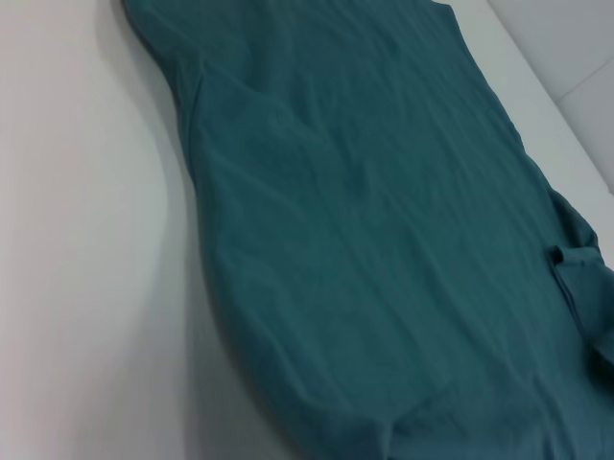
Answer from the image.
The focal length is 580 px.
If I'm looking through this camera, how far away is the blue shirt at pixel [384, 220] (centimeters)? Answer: 37.8
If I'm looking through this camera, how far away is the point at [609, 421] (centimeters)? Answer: 42.7
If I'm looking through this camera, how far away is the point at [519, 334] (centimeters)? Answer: 40.8
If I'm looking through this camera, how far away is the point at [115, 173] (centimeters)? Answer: 25.2
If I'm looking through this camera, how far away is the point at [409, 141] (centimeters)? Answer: 47.7
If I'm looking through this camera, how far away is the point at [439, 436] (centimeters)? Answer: 29.4
